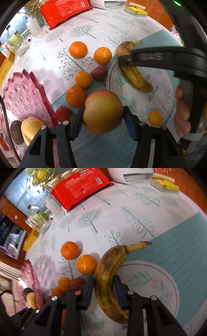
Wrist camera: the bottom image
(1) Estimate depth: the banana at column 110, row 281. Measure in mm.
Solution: 108 millimeters.
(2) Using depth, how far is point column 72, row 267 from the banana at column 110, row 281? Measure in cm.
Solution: 11.4 centimeters.
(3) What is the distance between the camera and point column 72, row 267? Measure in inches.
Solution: 7.2 inches.
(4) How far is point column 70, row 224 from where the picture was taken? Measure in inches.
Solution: 10.5 inches.
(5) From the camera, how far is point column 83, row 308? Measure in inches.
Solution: 2.5 inches.
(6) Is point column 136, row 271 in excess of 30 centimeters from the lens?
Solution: No.
